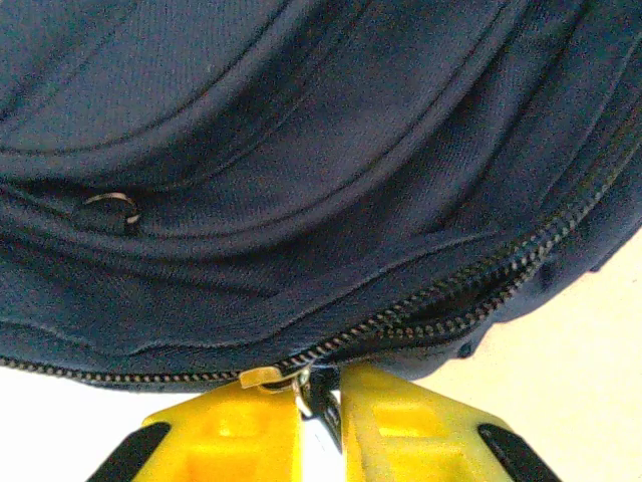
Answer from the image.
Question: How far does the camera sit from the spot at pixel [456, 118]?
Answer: approximately 9.6 cm

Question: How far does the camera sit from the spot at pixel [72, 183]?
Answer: approximately 8.3 cm

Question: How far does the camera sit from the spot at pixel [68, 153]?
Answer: approximately 7.7 cm

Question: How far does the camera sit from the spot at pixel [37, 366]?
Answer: approximately 7.9 cm

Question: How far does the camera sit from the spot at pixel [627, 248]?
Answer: approximately 13.4 cm

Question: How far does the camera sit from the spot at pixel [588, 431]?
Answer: approximately 12.9 cm

